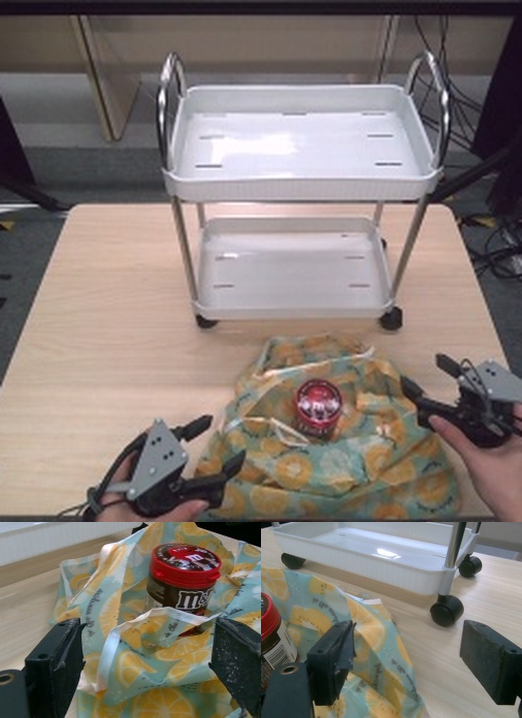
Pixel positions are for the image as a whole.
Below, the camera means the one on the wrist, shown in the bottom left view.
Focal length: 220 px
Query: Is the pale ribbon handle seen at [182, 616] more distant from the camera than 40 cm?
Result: no
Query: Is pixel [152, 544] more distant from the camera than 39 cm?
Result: no
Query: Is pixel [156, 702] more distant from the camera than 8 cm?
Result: yes
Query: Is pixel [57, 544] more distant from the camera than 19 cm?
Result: yes
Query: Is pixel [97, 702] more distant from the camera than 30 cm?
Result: no
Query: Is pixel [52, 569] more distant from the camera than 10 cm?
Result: yes
